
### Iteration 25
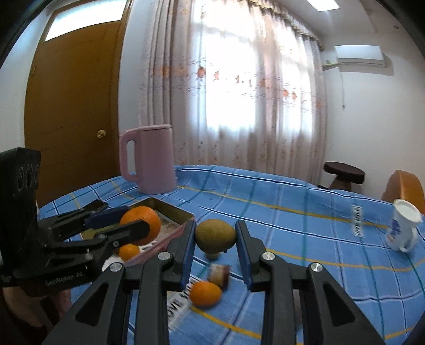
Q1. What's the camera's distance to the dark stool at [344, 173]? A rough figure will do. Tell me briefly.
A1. Roughly 146 cm.


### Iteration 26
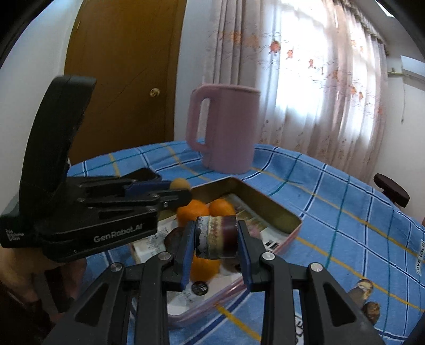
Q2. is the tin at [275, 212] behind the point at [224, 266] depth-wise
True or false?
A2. true

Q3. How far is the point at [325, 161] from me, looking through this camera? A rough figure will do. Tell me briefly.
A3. Maybe 122 cm.

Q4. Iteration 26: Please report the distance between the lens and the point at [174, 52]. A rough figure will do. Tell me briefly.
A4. It's roughly 76 cm from the lens.

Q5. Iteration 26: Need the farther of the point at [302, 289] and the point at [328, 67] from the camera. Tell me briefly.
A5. It's the point at [328, 67].

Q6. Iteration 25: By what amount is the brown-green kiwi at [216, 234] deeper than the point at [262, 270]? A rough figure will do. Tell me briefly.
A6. The brown-green kiwi at [216, 234] sits 3 cm further back.

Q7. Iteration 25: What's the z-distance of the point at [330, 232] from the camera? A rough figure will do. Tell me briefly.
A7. Somewhere near 29 cm.

